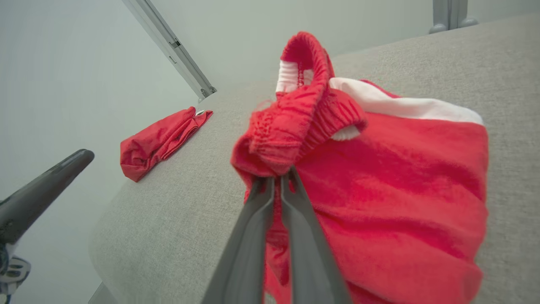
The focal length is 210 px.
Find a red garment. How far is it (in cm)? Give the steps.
Pixel: (154, 144)
Opposite edges: (121, 167), (195, 111)
Apparent size = sqrt((195 - 121)^2 + (167 - 111)^2) = 93 px
Actual size: about 17.6 cm
Depth = focal length * actual size / apparent size = 210 * 17.6 / 93 = 39.7 cm
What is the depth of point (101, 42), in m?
0.71
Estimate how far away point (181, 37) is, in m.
0.95
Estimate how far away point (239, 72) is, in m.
0.98
